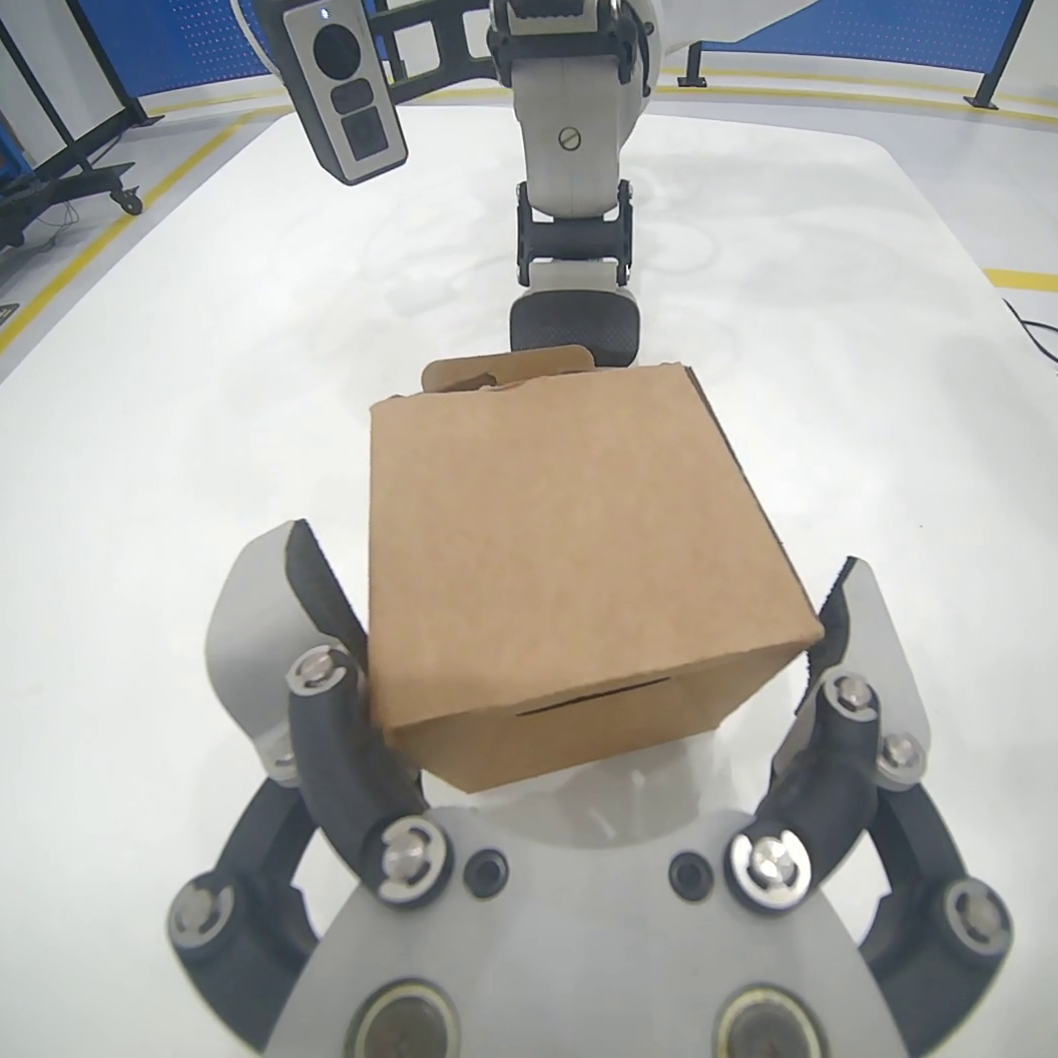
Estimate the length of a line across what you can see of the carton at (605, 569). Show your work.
True size ~ 8.0 cm
Opposite edges: (369, 604), (781, 544)
Size in the image = sqrt((781 - 369)**2 + (604 - 544)**2) = 416 px
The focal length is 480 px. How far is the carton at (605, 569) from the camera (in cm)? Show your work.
Depth = focal length * true size / size in the image = 480 * 8.0 / 416 = 9.2 cm
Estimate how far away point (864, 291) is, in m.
0.297
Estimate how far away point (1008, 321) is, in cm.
28.6
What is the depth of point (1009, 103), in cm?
217.3
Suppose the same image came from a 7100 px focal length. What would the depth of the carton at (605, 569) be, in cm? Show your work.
Depth = focal length * true size / size in the image = 7100 * 8.0 / 416 = 136.5 cm
